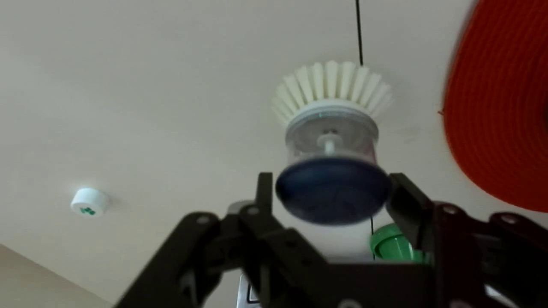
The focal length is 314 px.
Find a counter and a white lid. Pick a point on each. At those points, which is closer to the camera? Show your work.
Counter: pixel (171, 128), depth ≈ 23.8 cm
White lid: pixel (88, 202), depth ≈ 29.6 cm
Depths: 23.8 < 29.6
Answer: counter
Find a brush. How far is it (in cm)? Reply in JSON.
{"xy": [333, 143], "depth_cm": 15.8}
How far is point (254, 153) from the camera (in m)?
0.256
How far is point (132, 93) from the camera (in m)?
0.216
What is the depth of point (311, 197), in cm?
14.6
